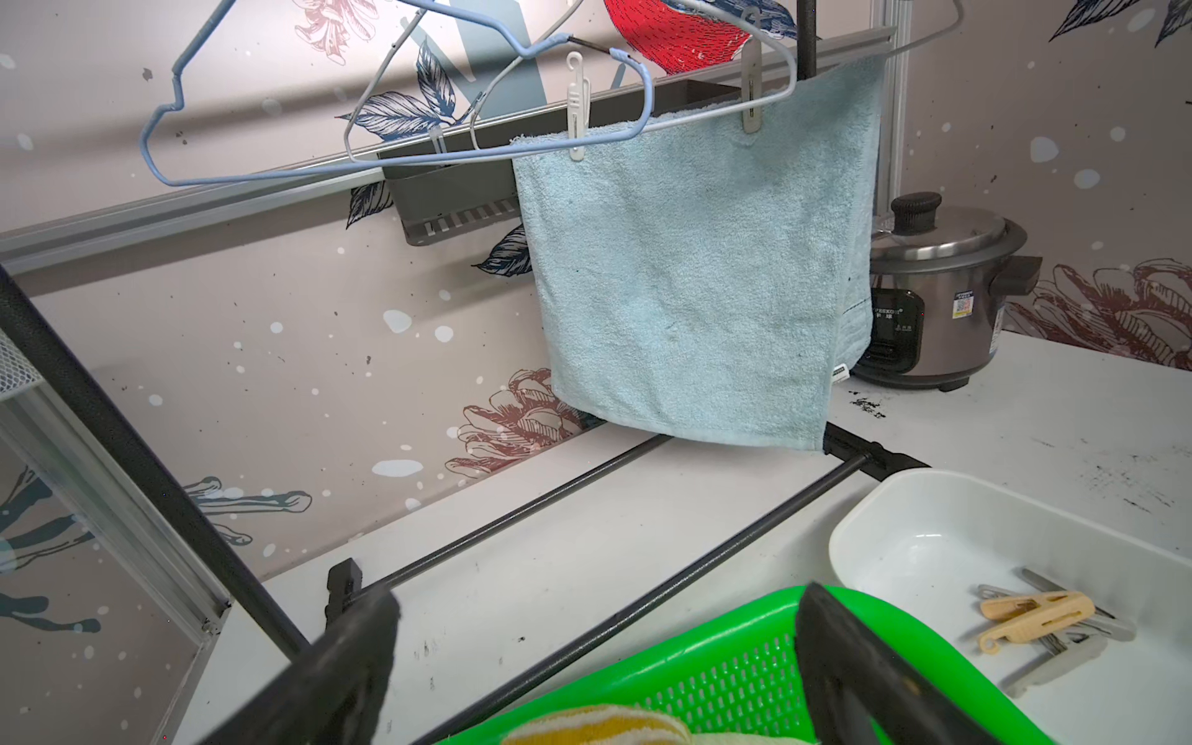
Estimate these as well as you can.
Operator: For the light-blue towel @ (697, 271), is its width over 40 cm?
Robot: No.
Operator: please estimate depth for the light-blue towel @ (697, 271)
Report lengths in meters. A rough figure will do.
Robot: 0.40 m, roughly.
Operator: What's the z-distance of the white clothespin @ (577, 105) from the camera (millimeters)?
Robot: The depth is 348 mm.
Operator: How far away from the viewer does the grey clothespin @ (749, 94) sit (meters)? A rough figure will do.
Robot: Looks like 0.32 m.
